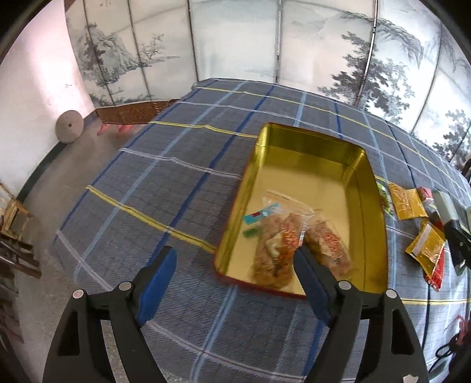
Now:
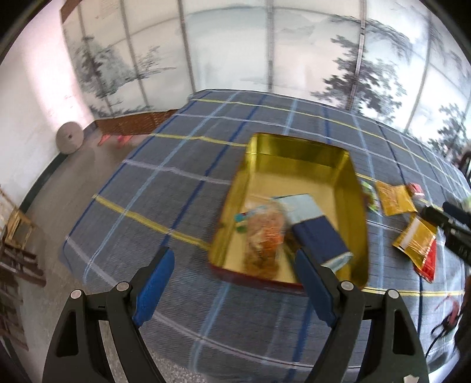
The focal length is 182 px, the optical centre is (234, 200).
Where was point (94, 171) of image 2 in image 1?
[92, 160]
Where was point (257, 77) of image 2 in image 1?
[264, 69]
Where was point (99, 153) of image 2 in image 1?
[98, 142]
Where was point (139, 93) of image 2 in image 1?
[141, 82]
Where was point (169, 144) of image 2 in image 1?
[170, 133]
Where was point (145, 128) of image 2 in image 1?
[146, 118]
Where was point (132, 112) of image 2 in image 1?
[133, 101]
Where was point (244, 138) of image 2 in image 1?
[252, 129]
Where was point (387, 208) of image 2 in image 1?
[400, 212]
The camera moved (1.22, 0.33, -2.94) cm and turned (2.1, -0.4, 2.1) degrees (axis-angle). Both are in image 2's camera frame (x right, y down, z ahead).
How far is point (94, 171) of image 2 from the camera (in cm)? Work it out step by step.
Match in image 1: (92, 160)
Lens distortion: too large to triangulate
Estimated depth ≈ 141.1 cm
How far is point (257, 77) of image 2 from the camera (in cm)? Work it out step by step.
Match in image 1: (264, 69)
Lens distortion: too large to triangulate
Estimated depth ≈ 90.1 cm
